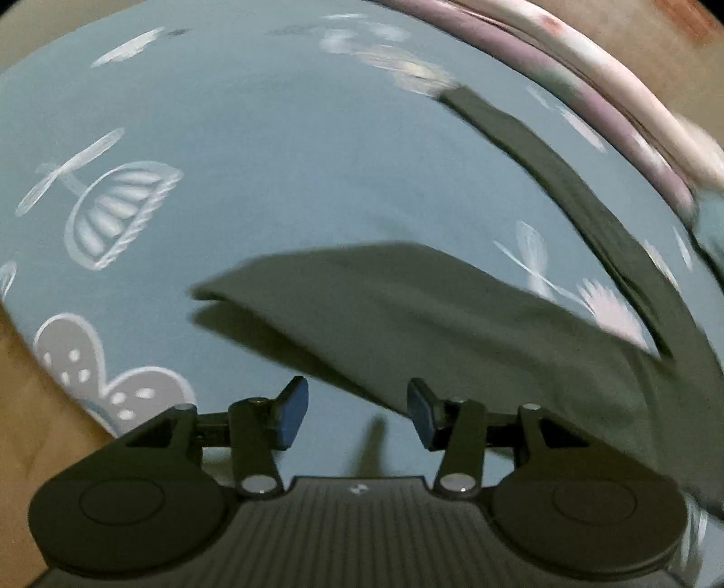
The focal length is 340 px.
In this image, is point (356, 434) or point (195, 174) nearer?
point (356, 434)

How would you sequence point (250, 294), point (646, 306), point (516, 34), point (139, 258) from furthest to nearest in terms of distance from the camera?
point (516, 34) → point (646, 306) → point (139, 258) → point (250, 294)

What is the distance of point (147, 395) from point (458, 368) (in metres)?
0.18

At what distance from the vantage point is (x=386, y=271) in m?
0.22

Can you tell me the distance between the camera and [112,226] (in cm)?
18.2

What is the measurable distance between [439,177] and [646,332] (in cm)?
31.9

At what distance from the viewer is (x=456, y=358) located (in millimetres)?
208

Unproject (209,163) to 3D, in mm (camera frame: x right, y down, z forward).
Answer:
(-115, -109, 227)

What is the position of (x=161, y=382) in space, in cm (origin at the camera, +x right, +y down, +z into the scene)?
(-10.5, 4.2, 15.5)

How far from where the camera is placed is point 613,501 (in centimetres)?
4.4

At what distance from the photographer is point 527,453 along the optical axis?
6.9 centimetres

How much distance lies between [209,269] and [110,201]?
106mm

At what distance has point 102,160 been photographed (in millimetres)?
202

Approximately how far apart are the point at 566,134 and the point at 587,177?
140mm

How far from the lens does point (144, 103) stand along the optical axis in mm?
243

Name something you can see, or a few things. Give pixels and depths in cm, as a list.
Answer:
- blue-grey patterned bed sheet (272, 136): 25.8 cm

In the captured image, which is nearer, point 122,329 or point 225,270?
point 122,329

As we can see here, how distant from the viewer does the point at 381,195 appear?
10.17 inches
